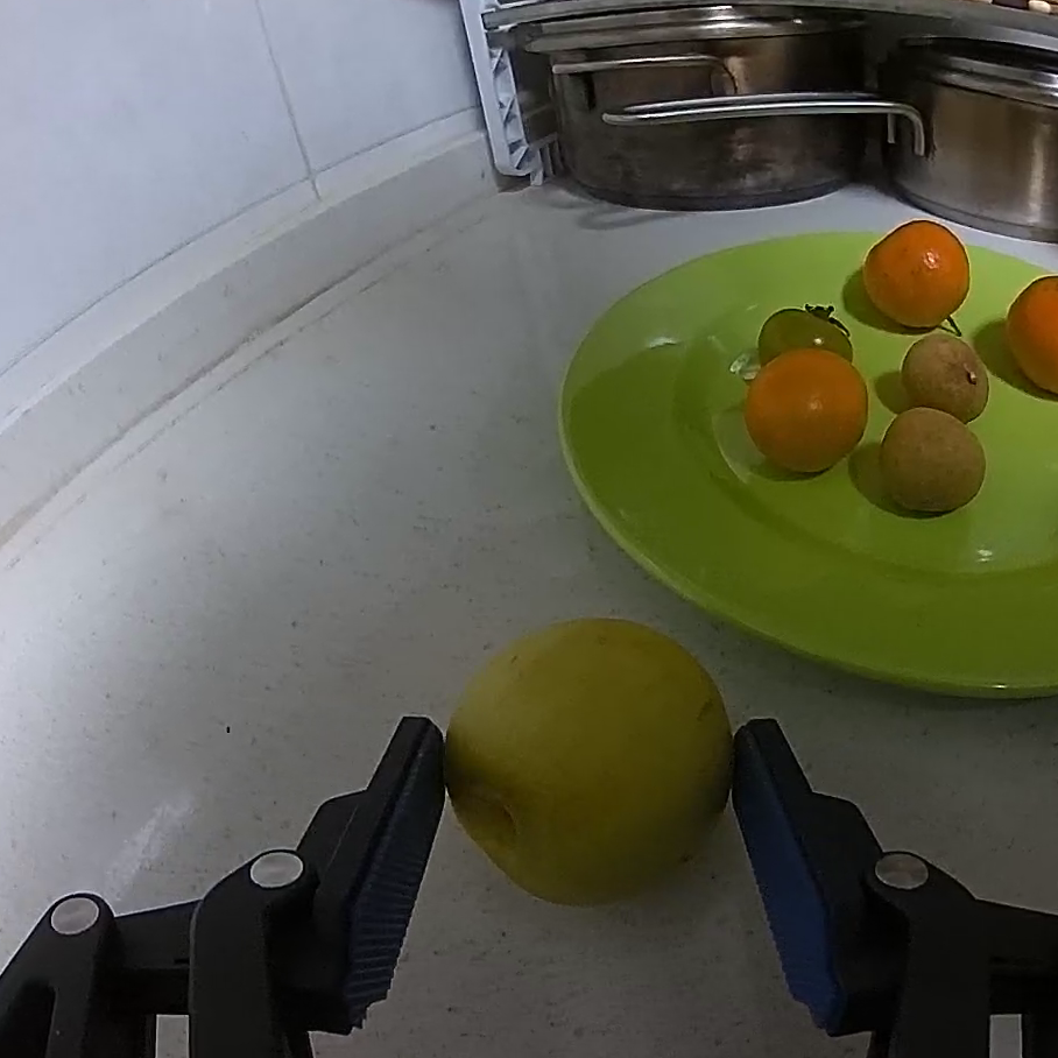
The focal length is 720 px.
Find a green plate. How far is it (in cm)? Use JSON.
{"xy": [933, 623], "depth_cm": 13.9}
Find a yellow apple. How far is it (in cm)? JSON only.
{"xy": [590, 757], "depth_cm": 10.0}
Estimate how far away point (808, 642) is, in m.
0.14
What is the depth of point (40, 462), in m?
0.26
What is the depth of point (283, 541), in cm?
21.4
